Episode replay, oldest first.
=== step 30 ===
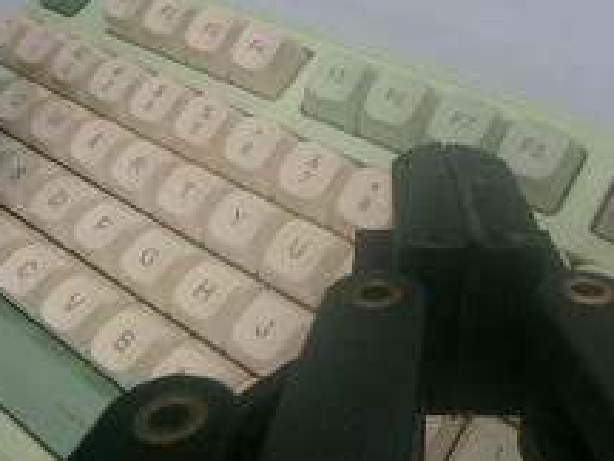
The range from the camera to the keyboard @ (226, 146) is 16.7 centimetres.
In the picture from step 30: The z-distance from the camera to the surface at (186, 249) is 15.9 centimetres.
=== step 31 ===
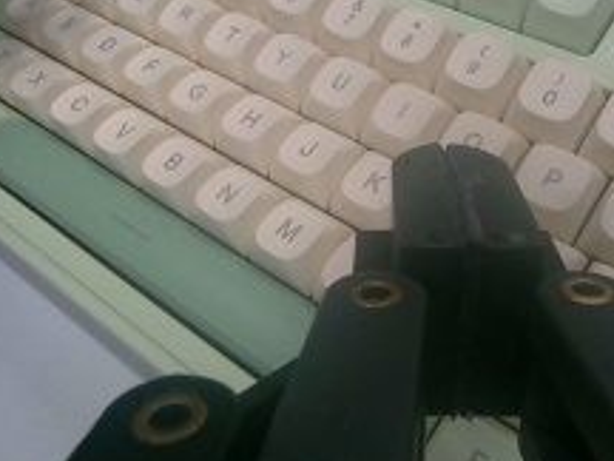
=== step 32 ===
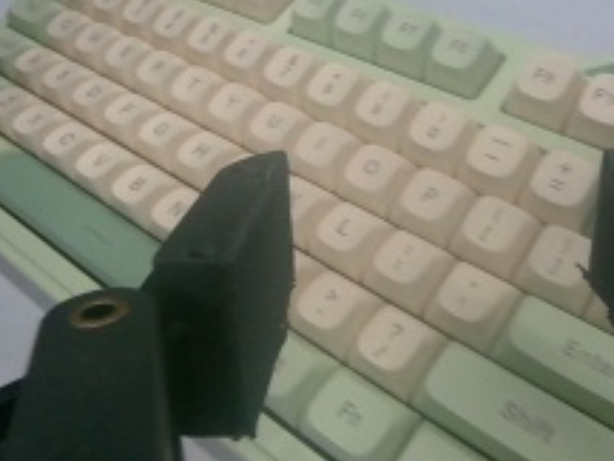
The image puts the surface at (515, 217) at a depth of 14.7 centimetres.
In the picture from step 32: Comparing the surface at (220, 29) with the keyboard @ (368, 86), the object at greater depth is the surface at (220, 29).
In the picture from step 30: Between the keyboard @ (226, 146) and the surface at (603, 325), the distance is 12.2 centimetres.
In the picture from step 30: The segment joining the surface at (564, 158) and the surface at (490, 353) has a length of 7.5 centimetres.
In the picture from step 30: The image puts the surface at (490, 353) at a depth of 7.4 centimetres.
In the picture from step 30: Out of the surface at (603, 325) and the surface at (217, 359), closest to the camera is the surface at (603, 325).
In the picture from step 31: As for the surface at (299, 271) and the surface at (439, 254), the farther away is the surface at (299, 271).
